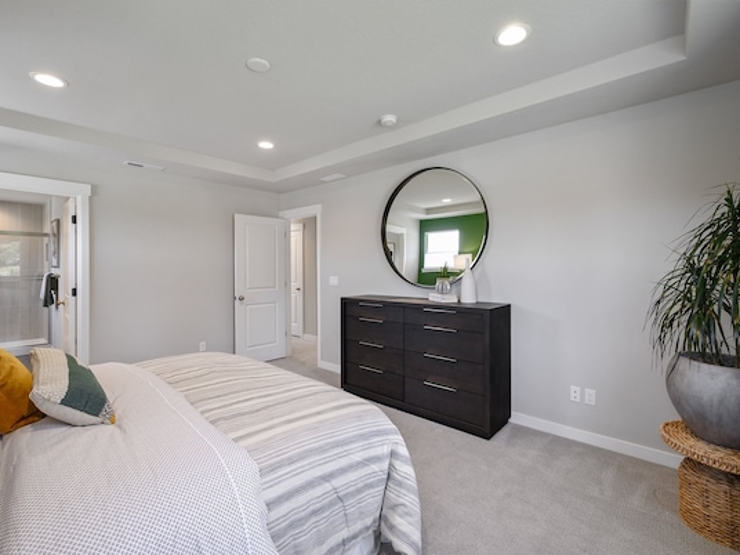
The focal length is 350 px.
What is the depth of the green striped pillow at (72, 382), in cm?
131.2
